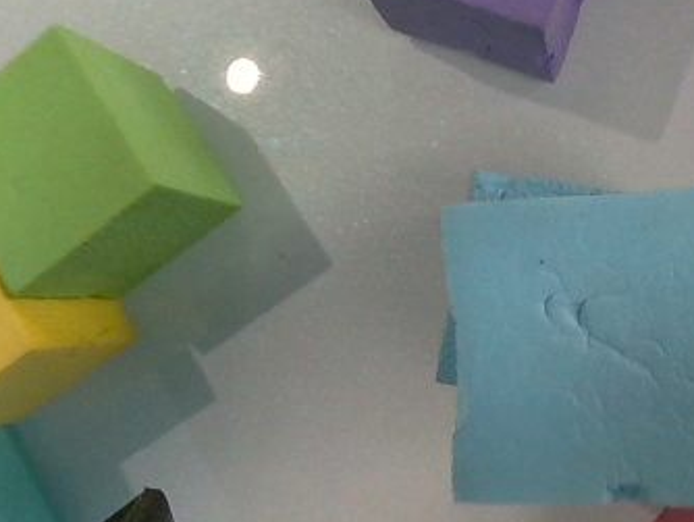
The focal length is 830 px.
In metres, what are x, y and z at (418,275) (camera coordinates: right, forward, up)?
(0.025, 0.292, -0.005)

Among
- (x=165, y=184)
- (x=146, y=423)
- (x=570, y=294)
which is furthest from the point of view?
(x=146, y=423)

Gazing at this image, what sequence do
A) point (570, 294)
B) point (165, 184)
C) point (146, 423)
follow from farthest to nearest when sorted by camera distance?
point (146, 423)
point (165, 184)
point (570, 294)

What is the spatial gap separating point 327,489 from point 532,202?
16.6cm

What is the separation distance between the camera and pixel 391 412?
291 mm

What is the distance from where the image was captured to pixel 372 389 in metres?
0.293

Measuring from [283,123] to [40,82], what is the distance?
0.084m

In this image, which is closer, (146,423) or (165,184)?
(165,184)

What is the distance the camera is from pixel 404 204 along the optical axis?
0.967 feet

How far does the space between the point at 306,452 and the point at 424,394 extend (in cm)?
4.9

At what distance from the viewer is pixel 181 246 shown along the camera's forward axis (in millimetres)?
310

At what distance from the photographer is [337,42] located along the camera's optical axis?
30.5 centimetres

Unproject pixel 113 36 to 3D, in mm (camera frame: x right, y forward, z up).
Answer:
(-87, 330, 83)

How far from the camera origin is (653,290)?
0.157 m

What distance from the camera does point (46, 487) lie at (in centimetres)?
32.8

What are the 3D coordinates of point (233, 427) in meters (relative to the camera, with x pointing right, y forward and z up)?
(-0.042, 0.307, -0.062)

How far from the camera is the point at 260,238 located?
309 mm

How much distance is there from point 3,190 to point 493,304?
16.6 cm

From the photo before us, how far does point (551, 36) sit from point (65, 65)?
14.1 cm

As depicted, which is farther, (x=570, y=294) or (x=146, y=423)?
(x=146, y=423)

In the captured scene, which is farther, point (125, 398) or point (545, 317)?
point (125, 398)

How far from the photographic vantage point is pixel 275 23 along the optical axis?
1.022 ft
